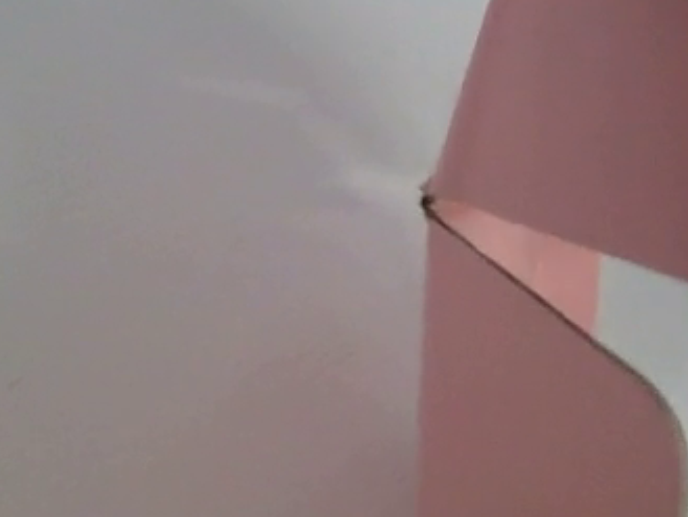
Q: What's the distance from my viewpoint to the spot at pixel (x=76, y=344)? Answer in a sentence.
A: The picture puts the spot at pixel (x=76, y=344) at a depth of 7.2 inches.
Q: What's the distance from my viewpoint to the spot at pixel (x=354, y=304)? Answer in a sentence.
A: The picture puts the spot at pixel (x=354, y=304) at a depth of 10.0 inches.
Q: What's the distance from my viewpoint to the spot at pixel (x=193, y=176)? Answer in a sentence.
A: The picture puts the spot at pixel (x=193, y=176) at a depth of 9.3 inches.
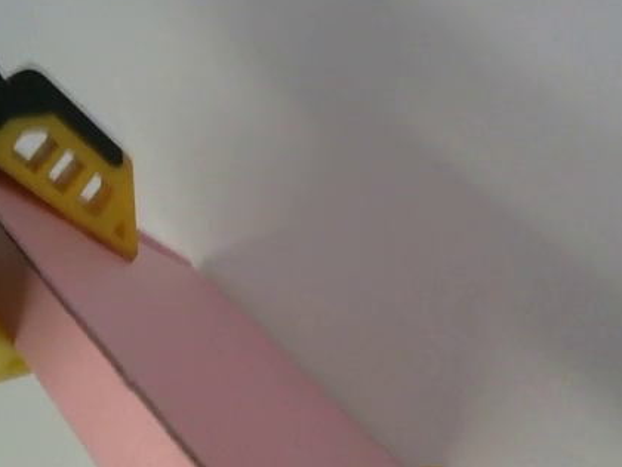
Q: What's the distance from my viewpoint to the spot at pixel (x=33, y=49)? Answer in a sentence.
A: The picture puts the spot at pixel (x=33, y=49) at a depth of 16.2 inches.
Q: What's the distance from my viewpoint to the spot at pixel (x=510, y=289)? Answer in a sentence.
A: The picture puts the spot at pixel (x=510, y=289) at a depth of 8.6 inches.
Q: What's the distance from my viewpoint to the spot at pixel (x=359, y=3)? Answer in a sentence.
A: The picture puts the spot at pixel (x=359, y=3) at a depth of 12.0 inches.
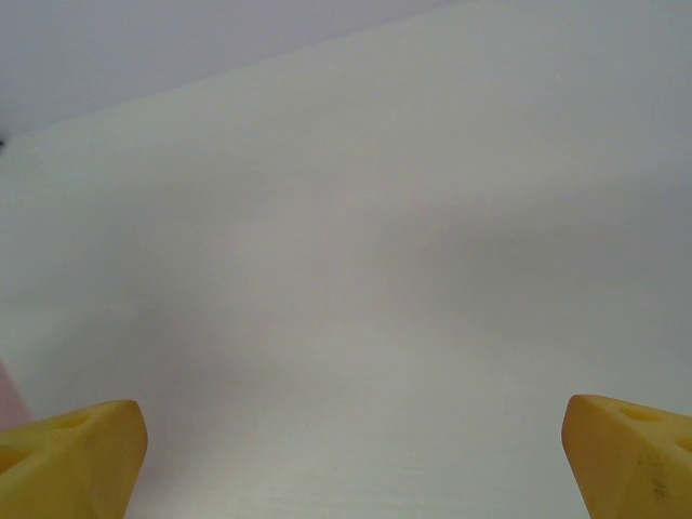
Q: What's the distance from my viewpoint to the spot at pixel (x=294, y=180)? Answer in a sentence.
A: The picture puts the spot at pixel (x=294, y=180) at a depth of 16.7 inches.
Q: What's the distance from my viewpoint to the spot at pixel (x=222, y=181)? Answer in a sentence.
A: The picture puts the spot at pixel (x=222, y=181) at a depth of 18.2 inches.
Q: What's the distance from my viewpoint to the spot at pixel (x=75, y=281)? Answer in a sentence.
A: The picture puts the spot at pixel (x=75, y=281) at a depth of 18.4 inches.
